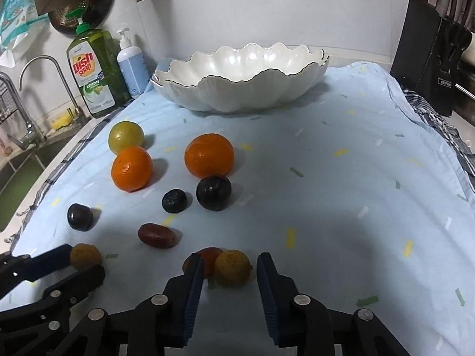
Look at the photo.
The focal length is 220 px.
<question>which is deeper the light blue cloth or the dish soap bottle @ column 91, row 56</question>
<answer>the dish soap bottle</answer>
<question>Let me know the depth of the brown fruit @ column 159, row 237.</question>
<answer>0.149 m</answer>
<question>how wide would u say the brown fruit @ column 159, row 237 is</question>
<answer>0.017 m</answer>
